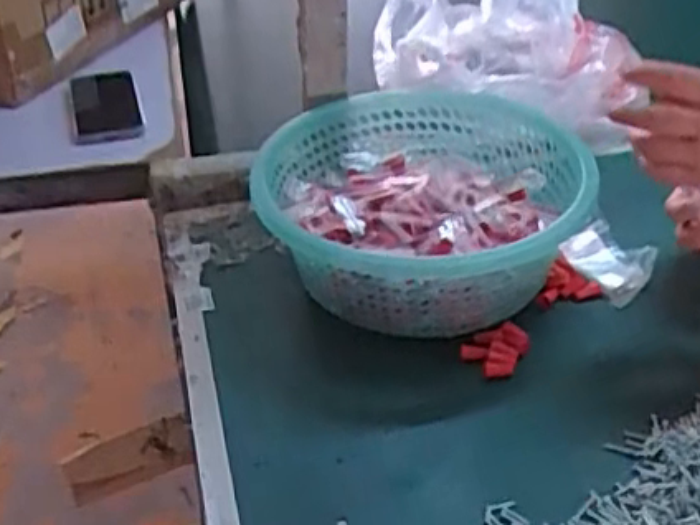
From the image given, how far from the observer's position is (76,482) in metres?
1.39

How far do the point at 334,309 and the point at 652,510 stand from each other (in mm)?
286

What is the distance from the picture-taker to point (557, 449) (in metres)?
0.64

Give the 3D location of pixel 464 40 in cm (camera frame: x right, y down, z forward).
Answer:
(13.7, -26.5, 111.9)

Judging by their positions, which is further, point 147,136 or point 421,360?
point 147,136

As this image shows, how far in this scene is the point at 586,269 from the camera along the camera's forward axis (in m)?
0.79

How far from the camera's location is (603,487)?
0.61m

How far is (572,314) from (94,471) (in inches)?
35.01

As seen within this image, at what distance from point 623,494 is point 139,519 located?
1.14 m

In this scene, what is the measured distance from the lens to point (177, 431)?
1.44 meters

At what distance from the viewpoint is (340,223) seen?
0.72m

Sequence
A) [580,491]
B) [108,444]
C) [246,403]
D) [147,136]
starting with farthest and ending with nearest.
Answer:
1. [108,444]
2. [147,136]
3. [246,403]
4. [580,491]

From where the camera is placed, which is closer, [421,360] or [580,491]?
[580,491]

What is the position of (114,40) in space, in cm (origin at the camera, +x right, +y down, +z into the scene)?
(-29.4, -27.8, 119.1)

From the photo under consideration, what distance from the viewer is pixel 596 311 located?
0.77 m

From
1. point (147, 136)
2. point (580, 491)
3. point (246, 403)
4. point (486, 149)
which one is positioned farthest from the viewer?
point (147, 136)

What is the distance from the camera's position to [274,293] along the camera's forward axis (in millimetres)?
784

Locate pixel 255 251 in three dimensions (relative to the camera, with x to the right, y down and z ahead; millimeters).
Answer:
(-84, -10, 843)

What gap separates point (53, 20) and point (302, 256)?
565 millimetres

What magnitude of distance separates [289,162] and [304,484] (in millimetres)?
340

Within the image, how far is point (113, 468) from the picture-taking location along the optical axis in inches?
54.76

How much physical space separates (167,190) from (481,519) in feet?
1.58

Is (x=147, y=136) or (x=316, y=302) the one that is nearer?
(x=316, y=302)
